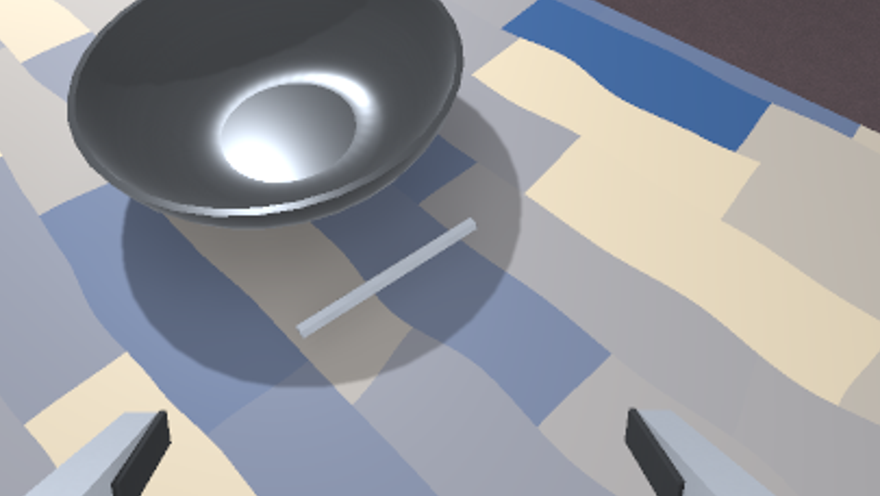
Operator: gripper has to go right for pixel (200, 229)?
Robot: No.
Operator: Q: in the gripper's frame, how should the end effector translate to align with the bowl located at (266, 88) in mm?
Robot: You'd go 66 mm left and 60 mm up.
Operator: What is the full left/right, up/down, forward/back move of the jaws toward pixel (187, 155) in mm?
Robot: You'd move 96 mm left, 32 mm up and 153 mm forward.
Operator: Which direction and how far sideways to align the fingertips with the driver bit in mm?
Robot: Roughly 4 mm left.
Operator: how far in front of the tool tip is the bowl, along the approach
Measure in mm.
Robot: Still 191 mm.
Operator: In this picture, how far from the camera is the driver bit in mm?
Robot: 217 mm, roughly.
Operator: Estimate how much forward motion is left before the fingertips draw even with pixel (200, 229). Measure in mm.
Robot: Pixel (200, 229): 129 mm.
